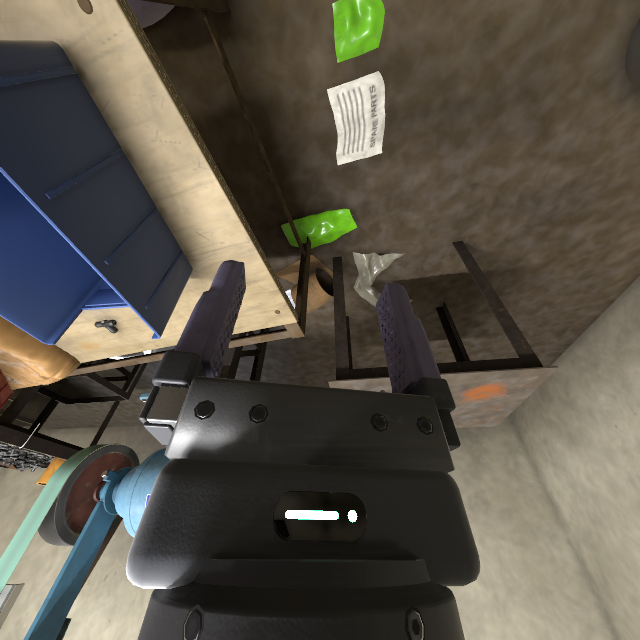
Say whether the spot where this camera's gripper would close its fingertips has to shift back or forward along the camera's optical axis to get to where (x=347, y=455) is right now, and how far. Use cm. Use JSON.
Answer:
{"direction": "back", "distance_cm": 6.8}

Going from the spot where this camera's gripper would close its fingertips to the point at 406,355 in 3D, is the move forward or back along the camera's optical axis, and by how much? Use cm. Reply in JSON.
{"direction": "back", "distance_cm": 3.1}

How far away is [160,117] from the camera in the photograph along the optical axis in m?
0.239

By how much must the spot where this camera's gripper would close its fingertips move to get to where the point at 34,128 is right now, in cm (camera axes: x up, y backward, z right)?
(11.8, -5.1, -20.0)

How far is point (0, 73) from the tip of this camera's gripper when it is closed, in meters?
0.249

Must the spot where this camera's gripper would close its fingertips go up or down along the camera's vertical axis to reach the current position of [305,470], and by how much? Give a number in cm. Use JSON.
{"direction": "down", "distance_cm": 5.2}

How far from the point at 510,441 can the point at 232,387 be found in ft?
6.895

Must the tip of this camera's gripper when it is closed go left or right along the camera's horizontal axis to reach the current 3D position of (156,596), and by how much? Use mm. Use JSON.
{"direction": "left", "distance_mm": 26}

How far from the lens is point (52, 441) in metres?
0.906

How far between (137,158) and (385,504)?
36.0cm

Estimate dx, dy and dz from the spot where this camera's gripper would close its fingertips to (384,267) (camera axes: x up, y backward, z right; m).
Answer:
(0.153, -0.698, 0.213)

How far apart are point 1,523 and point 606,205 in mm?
3630

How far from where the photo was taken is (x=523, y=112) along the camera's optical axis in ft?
1.783

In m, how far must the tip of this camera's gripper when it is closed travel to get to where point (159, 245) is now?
0.264

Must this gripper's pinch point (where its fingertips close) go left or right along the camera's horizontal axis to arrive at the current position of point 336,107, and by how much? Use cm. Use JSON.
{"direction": "right", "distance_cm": 3.7}

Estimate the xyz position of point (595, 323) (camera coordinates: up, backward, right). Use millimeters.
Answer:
(-14, -1041, 1129)

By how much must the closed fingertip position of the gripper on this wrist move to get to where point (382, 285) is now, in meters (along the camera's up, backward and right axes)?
(0.106, -0.786, 0.228)

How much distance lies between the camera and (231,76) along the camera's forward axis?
40.6 cm

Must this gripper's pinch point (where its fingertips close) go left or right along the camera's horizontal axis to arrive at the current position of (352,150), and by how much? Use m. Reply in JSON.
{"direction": "right", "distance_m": 0.079}

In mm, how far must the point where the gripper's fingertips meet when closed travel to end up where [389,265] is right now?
775
